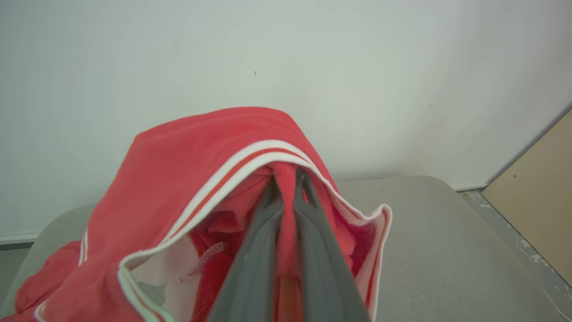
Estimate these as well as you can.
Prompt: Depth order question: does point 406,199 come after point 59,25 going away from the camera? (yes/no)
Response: yes

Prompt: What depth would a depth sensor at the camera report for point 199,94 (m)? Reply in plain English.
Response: Approximately 0.467m.

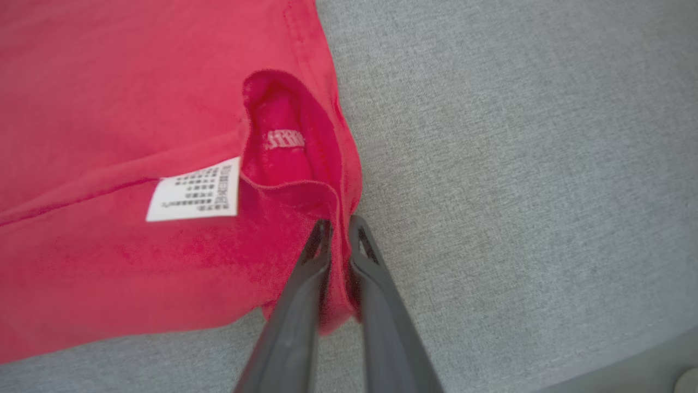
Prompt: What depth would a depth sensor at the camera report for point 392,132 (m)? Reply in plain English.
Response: Approximately 0.125m.

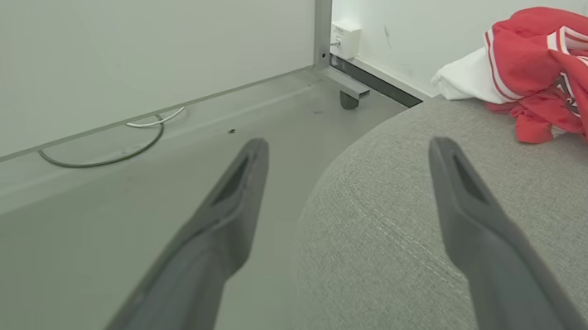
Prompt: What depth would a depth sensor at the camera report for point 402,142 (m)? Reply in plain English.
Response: Approximately 0.366m.

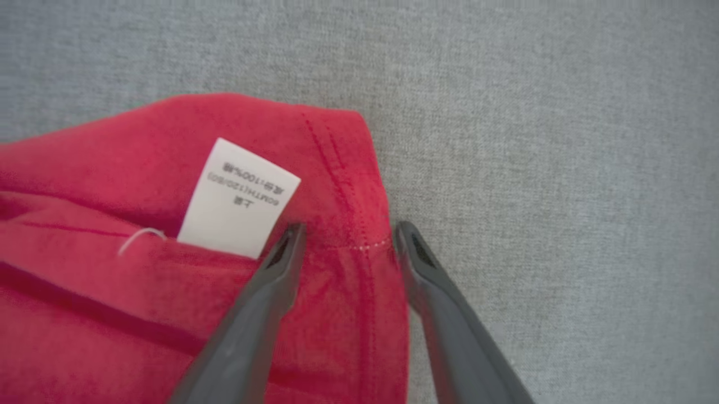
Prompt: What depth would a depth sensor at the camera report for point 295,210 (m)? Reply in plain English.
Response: Approximately 0.097m.

